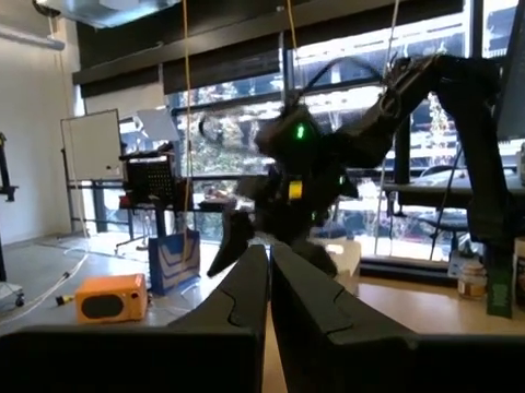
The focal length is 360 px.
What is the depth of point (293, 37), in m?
3.470
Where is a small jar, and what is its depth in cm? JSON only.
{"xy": [474, 274], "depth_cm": 60.4}
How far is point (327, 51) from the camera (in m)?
3.446
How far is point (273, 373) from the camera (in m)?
0.441
